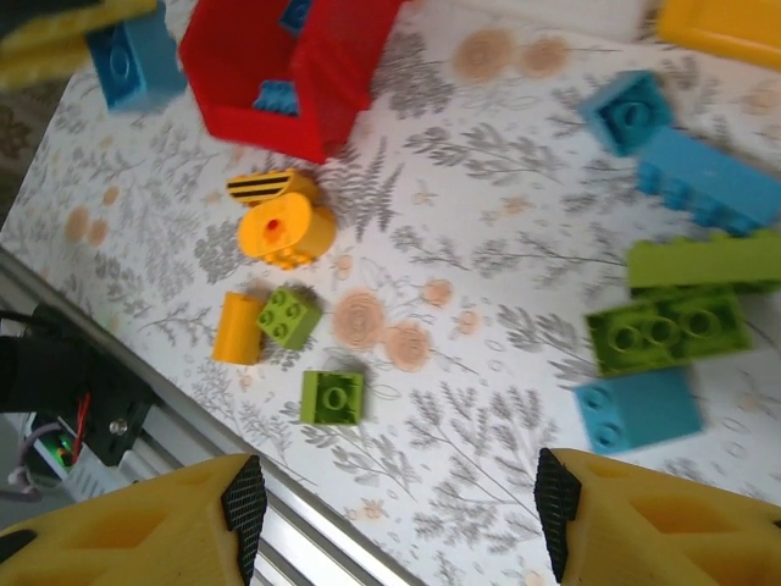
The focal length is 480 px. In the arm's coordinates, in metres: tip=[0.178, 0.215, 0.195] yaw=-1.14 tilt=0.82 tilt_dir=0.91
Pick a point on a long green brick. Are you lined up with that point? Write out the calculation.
Long green brick: at (679, 329)
Spot straight below the gripper: (550, 440)
Error right in the image ≈ 0.066 m
Error up in the image ≈ 0.050 m
Image right, in the arm's axes = (cos(yaw), sin(yaw)) = (cos(-1.14), sin(-1.14)) = (0.418, -0.909)
Image up, in the arm's axes = (-sin(yaw), cos(yaw)) = (0.909, 0.418)
Move = error right · image right + error up · image up = 0.066 · (0.418, -0.909) + 0.050 · (0.909, 0.418) = (0.073, -0.039) m
Goal = tip + move = (0.178, 0.215) + (0.073, -0.039) = (0.251, 0.176) m
Distance to move = √(0.073² + (-0.039)²) = 0.083 m
Lined up (within 0.02 m)? 0.083 ≥ 0.02, so no
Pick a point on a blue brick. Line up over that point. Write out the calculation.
Blue brick: at (632, 412)
Spot straight below the gripper: (550, 440)
Error right in the image ≈ 0.042 m
Error up in the image ≈ 0.013 m
Image right, in the arm's axes = (cos(yaw), sin(yaw)) = (cos(-1.14), sin(-1.14)) = (0.418, -0.909)
Image up, in the arm's axes = (-sin(yaw), cos(yaw)) = (0.909, 0.418)
Move = error right · image right + error up · image up = 0.042 · (0.418, -0.909) + 0.013 · (0.909, 0.418) = (0.029, -0.033) m
Goal = tip + move = (0.178, 0.215) + (0.029, -0.033) = (0.207, 0.182) m
Distance to move = √(0.029² + (-0.033)²) = 0.044 m
Lined up before moving (within 0.02 m)? 0.044 ≥ 0.02, so no
